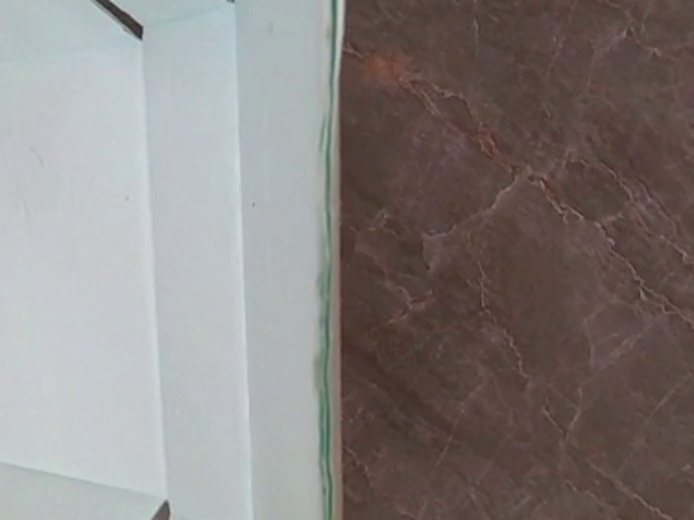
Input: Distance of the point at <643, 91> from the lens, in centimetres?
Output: 25.7
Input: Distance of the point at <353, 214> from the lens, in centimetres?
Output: 26.3
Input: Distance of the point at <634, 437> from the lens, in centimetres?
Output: 25.8
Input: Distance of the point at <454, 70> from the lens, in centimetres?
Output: 26.0
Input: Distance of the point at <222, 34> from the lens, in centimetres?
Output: 23.1
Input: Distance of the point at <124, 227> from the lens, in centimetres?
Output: 24.3
